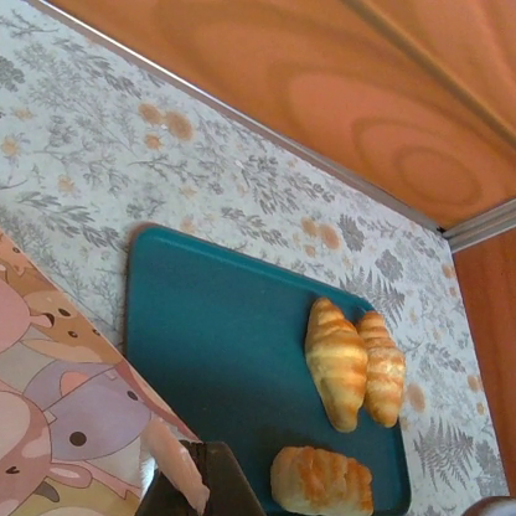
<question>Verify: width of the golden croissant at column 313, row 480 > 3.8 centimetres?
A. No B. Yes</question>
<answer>B. Yes</answer>
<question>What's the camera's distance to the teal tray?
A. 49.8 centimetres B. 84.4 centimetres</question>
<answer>A. 49.8 centimetres</answer>
